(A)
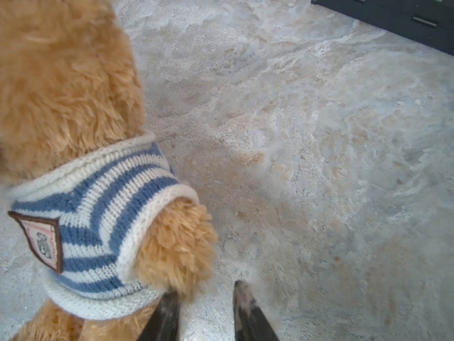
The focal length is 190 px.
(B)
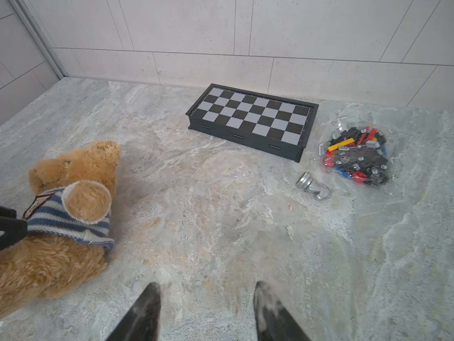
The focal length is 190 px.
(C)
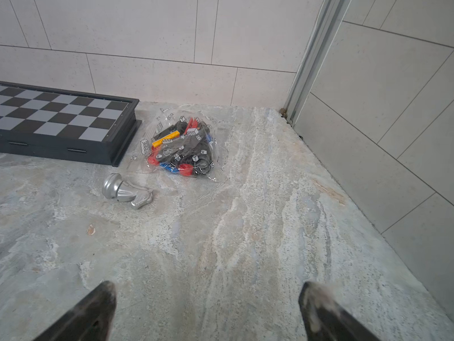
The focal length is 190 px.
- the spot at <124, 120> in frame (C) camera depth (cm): 26.4
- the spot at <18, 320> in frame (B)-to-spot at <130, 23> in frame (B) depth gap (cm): 29.4
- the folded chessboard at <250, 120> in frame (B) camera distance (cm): 40.2
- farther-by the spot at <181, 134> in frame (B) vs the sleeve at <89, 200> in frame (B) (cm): 23.2
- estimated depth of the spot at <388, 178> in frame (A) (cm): 20.9
